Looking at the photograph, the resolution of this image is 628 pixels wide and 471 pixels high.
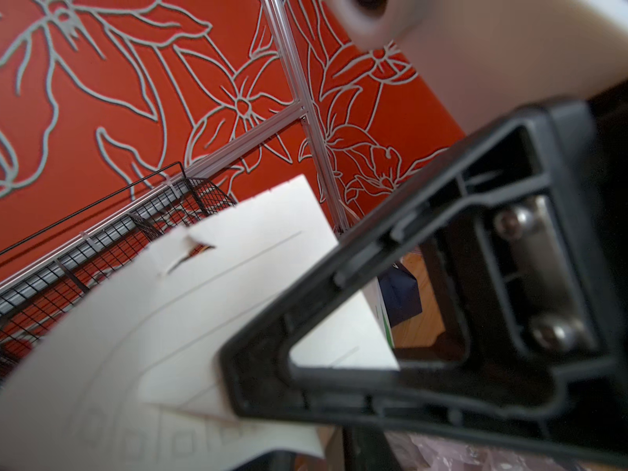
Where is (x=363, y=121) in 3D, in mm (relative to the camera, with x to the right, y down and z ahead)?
(126, -272, 665)

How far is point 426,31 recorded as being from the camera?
8.0 centimetres

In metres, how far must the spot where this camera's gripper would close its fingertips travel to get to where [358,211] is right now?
0.80

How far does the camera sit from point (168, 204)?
19.20 inches

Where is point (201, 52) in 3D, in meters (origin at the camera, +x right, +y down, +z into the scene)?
(-0.222, -0.338, 0.514)

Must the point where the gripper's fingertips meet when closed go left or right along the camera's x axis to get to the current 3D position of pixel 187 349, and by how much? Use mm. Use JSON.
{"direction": "left", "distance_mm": 29}

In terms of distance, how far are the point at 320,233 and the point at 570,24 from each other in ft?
0.22

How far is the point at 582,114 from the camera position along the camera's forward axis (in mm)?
48

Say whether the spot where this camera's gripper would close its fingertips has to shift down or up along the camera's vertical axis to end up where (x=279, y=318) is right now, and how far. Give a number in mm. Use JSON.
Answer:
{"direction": "up", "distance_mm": 31}

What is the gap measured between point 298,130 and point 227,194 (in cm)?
27.2

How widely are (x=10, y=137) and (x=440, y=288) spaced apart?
541 millimetres

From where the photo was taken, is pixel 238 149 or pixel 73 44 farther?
pixel 238 149

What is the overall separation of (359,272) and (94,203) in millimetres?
482

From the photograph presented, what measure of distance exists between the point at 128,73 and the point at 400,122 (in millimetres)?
540

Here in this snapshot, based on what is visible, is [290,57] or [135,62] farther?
[290,57]

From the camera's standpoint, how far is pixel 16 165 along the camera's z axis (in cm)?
36.5

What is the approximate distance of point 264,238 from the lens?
6.1cm

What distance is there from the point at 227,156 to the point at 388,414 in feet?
1.93

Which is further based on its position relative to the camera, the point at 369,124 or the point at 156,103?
the point at 369,124

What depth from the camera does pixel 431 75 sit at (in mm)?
89

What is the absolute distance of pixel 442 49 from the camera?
80mm

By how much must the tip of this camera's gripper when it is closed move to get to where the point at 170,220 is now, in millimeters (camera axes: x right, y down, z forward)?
(-280, -76, 418)

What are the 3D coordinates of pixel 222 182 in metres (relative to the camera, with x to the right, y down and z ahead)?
(-0.205, -0.112, 0.593)

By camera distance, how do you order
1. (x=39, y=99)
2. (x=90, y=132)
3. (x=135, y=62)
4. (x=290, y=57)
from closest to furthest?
(x=39, y=99)
(x=90, y=132)
(x=135, y=62)
(x=290, y=57)

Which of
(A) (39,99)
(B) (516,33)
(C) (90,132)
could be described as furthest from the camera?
(C) (90,132)

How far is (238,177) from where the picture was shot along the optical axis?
0.62 m

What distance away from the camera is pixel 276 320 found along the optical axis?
0.06 metres
